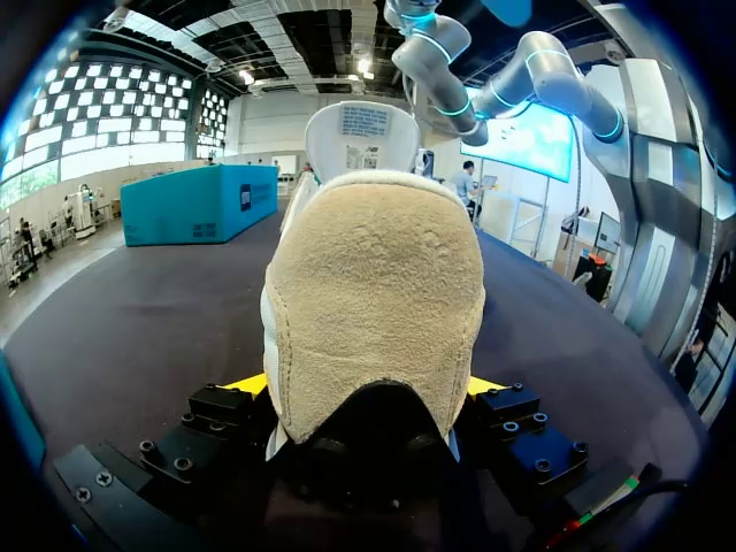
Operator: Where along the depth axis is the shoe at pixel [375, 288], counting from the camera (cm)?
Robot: 5.7 centimeters.
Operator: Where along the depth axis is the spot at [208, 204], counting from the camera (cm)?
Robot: 34.1 centimeters.
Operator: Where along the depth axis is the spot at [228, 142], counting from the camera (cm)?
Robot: 532.1 centimeters.
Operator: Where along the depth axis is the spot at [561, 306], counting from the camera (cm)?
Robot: 25.9 centimeters.
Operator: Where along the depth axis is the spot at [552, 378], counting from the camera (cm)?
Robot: 14.1 centimeters.
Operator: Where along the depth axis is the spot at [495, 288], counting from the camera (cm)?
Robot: 29.7 centimeters.
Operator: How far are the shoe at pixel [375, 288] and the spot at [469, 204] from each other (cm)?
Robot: 386.6 centimeters.
